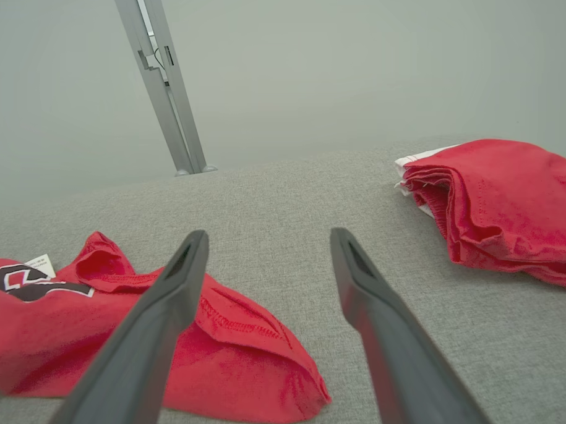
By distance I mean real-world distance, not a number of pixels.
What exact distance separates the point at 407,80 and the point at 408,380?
2.296ft

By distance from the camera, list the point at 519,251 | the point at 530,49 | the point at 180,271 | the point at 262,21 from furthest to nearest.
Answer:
the point at 530,49, the point at 262,21, the point at 519,251, the point at 180,271

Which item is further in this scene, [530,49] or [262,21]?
[530,49]

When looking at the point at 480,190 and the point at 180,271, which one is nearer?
the point at 180,271

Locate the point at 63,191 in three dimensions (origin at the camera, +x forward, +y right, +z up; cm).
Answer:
(72.0, -55.5, 5.1)

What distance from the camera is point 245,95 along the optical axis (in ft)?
2.08

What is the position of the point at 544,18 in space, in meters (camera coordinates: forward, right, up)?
(0.602, 0.503, 0.374)

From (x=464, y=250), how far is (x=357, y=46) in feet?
1.73

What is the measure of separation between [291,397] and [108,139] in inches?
27.12

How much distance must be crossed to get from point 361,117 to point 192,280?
67.1 centimetres

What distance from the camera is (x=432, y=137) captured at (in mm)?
450

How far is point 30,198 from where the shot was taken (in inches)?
28.34

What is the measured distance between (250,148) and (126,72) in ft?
0.98

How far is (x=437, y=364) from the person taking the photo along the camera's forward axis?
6.5 centimetres

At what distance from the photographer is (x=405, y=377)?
0.208 feet

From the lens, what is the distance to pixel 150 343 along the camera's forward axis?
2.51 inches

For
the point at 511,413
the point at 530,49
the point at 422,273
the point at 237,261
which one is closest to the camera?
the point at 511,413

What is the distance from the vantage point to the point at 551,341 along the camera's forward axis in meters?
0.19

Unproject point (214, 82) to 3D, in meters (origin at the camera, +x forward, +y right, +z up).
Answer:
(0.615, -0.141, 0.266)

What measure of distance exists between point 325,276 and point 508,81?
698 mm

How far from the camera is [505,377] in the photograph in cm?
17.3

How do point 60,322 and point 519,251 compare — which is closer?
point 60,322

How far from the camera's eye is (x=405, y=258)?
24.7 cm
